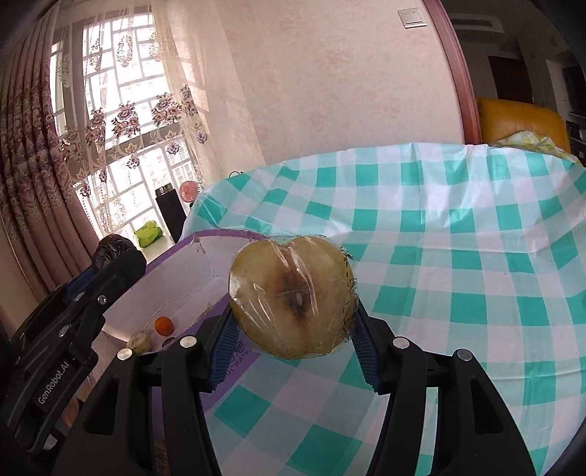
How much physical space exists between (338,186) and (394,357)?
0.526m

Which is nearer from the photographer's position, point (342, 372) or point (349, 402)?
point (349, 402)

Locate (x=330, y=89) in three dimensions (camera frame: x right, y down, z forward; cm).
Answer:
(15.4, -65.4, 79.4)

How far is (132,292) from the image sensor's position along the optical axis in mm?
346

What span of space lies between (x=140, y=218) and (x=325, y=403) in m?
1.348

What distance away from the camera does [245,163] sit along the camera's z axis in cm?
100.7

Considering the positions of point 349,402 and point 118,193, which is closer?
point 349,402

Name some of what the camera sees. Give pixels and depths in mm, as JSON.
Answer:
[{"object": "pale fruit", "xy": [139, 341], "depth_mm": 309}, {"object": "checked tablecloth", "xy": [458, 293], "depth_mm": 259}]

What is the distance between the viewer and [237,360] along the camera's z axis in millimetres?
249

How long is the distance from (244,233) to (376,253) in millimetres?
245

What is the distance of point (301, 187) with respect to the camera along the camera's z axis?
0.584 m

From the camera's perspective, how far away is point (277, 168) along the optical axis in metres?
0.621

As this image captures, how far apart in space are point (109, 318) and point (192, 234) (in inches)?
9.94

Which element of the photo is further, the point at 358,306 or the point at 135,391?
the point at 358,306

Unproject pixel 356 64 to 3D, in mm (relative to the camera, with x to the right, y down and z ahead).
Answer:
(243, -708, 663)

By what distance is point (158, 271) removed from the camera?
0.391 m

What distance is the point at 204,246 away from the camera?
453mm

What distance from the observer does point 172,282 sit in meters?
0.415
